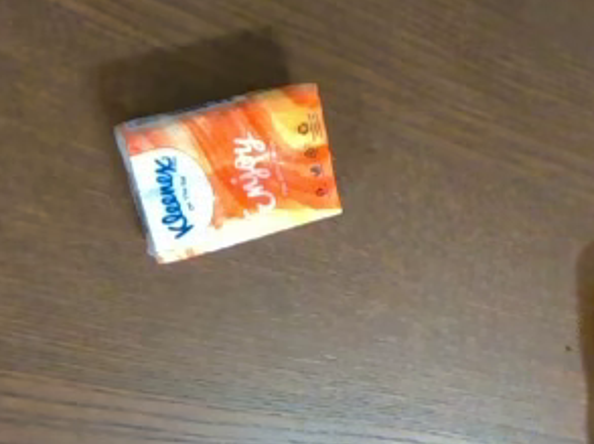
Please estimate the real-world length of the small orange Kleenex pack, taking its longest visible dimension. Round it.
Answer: 7 cm.
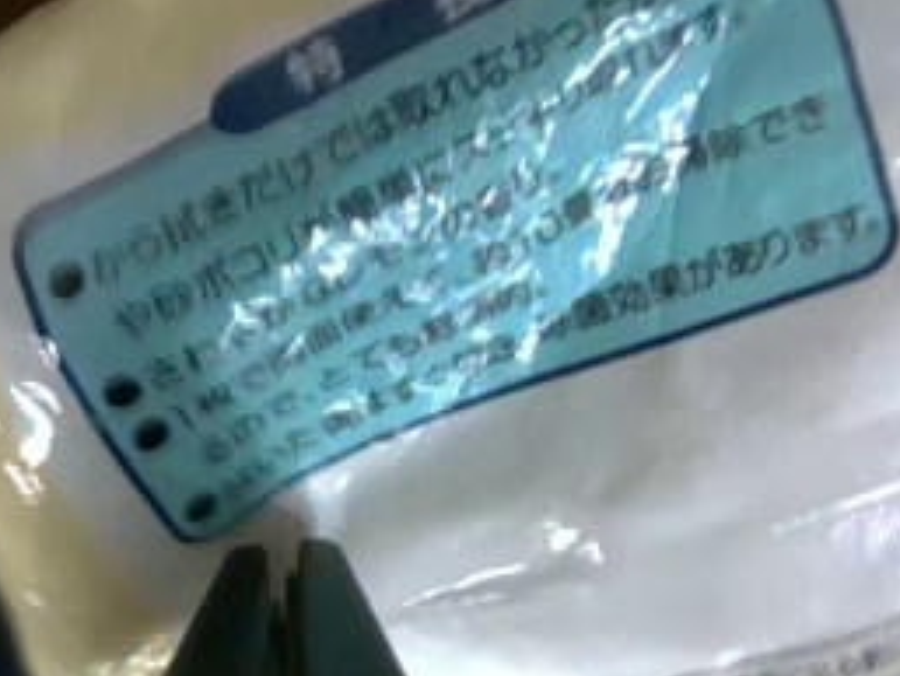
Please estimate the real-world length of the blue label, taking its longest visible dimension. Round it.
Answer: 6 cm.
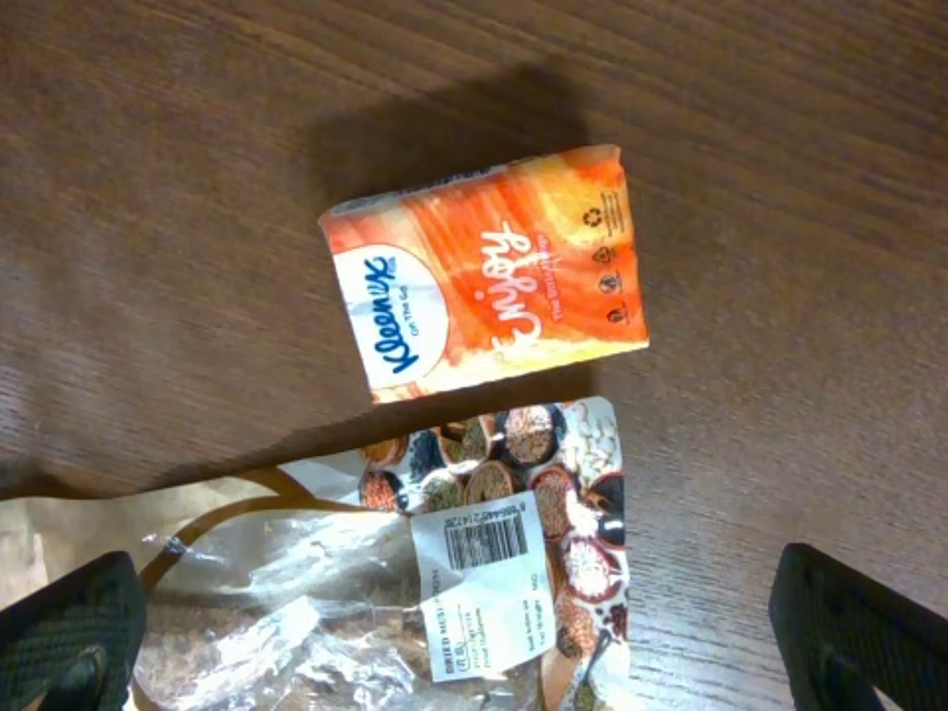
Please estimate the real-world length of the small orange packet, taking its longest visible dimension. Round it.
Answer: 7 cm.
